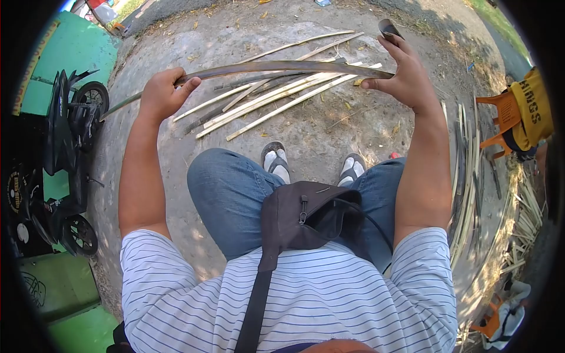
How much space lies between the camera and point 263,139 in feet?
2.460

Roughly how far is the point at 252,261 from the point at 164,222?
0.588 ft

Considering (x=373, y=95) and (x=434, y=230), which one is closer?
(x=434, y=230)

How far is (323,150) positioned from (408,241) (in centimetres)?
53.5

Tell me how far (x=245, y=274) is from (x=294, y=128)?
24.29 inches

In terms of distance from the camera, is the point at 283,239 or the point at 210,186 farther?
the point at 210,186

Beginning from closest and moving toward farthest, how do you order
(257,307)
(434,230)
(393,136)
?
(257,307), (434,230), (393,136)

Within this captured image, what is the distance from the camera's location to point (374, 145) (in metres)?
0.707

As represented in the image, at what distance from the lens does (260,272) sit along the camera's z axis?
0.722 ft

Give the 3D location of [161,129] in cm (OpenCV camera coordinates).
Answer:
(-65.1, -26.9, 77.8)

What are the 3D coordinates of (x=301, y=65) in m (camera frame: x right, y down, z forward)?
(0.085, -0.537, 0.724)

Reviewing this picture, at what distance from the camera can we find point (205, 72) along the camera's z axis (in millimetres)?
797

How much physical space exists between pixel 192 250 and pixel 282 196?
2.358 ft

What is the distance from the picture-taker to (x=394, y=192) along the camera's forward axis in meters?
0.307

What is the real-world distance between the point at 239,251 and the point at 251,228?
2.62 inches

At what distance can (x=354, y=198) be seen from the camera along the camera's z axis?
1.137ft

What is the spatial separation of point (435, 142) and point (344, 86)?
0.618 m

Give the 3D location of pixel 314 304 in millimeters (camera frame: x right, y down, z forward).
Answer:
(40, 164, 194)

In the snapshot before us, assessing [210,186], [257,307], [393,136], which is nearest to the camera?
[257,307]

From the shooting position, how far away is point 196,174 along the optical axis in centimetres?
33.9

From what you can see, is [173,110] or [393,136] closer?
[173,110]

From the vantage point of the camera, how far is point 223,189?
349 millimetres

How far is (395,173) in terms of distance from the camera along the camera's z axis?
1.037 feet
